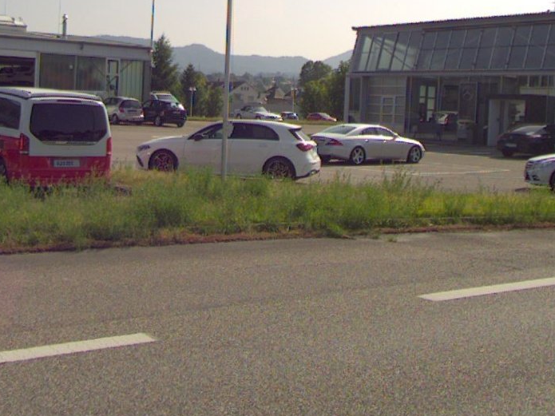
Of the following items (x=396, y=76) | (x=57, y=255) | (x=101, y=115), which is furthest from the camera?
(x=396, y=76)

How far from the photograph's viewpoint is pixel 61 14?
1855 inches

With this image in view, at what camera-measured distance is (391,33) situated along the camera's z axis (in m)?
49.0

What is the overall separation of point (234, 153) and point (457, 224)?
21.4 ft

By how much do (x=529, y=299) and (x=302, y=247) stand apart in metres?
3.08

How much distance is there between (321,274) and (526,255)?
315cm

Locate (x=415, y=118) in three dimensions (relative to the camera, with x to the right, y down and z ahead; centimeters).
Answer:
(766, -492, 4585)

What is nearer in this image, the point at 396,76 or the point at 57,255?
the point at 57,255

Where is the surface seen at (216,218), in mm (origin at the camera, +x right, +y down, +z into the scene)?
(-872, 141, 11044)

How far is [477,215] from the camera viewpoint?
527 inches

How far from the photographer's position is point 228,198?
11422 millimetres

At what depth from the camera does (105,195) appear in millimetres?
10161

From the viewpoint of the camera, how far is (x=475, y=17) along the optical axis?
4468 cm

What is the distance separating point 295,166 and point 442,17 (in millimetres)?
31426

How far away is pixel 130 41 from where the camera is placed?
4953cm

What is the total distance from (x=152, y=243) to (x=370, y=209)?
3.72 meters

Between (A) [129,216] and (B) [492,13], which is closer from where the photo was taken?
(A) [129,216]

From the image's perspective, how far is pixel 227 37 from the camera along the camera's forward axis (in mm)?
13199

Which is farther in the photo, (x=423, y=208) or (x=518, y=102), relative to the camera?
(x=518, y=102)

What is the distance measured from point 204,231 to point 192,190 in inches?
103

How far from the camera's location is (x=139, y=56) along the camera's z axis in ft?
165

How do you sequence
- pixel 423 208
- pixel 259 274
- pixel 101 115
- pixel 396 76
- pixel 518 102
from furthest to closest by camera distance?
pixel 396 76 > pixel 518 102 > pixel 101 115 > pixel 423 208 > pixel 259 274

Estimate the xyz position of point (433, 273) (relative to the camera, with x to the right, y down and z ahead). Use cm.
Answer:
(160, 64, 878)
